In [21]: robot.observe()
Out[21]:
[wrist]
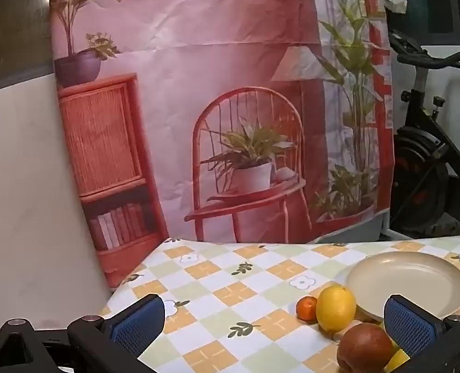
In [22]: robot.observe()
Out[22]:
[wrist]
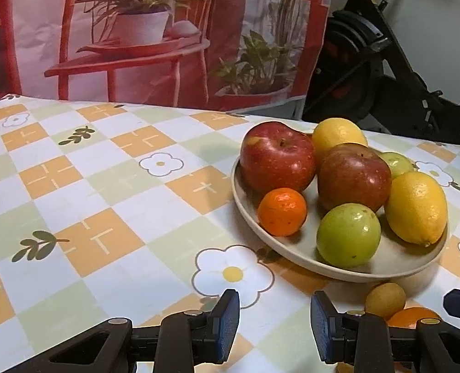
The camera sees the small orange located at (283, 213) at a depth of 24.4 cm.
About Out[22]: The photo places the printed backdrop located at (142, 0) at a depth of 72.1 cm.
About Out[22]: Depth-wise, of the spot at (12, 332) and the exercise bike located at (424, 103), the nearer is the spot at (12, 332).
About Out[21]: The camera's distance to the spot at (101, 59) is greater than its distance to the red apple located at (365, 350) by 50.0 cm.
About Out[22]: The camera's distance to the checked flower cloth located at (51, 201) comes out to 27.6 cm.
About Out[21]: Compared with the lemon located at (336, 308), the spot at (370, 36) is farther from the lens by 81.0 cm.
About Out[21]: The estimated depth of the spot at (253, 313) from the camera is 48.9 cm.
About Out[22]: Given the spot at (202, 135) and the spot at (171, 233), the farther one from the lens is the spot at (202, 135).
